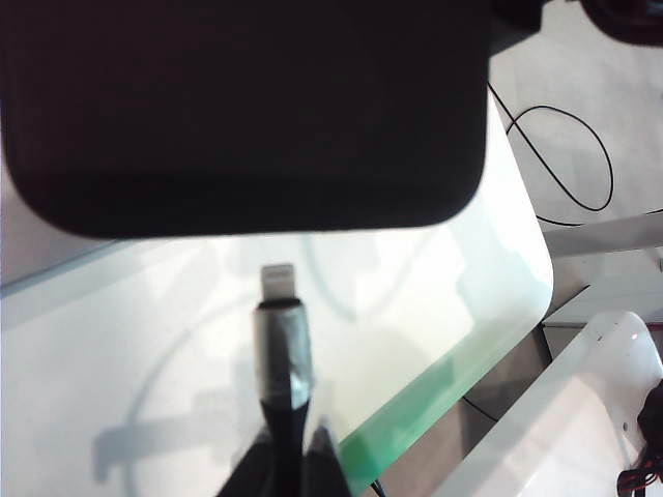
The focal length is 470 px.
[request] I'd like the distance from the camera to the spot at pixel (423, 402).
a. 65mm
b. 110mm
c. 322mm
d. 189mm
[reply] c
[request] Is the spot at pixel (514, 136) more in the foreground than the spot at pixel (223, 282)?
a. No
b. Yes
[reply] a
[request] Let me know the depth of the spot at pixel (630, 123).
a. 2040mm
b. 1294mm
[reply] a
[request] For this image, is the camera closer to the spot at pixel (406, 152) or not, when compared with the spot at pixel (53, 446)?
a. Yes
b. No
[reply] a
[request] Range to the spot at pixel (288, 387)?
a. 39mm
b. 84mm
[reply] b
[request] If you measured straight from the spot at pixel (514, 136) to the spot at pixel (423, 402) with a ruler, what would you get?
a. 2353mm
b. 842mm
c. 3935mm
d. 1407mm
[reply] d
